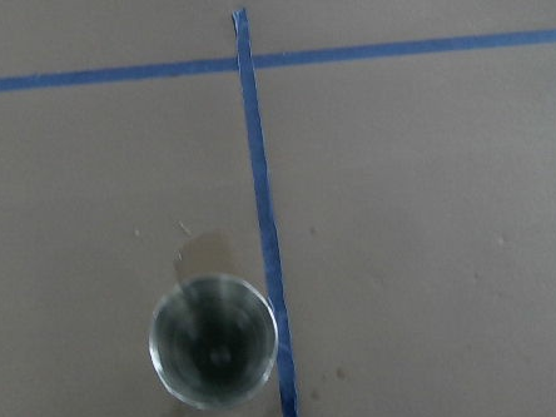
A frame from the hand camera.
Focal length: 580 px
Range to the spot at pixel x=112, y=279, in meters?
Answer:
Approximately 0.337 meters.
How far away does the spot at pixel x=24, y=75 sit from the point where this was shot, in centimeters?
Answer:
Approximately 37.7 centimeters.
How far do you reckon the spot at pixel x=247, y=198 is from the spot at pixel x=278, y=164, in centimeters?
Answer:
Approximately 3.0 centimeters.
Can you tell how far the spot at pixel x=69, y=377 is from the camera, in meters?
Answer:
Approximately 0.318 meters.
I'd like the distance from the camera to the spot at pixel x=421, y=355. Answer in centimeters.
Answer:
Approximately 33.1 centimeters.
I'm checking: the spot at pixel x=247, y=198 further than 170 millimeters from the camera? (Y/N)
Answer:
Y.
